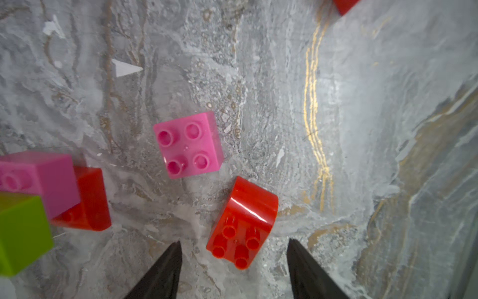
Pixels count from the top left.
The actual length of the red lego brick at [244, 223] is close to 4.9 cm.
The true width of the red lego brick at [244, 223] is 3.0 cm.
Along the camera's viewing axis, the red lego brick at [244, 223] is 9.9 cm out.
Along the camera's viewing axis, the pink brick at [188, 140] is 9.2 cm out.
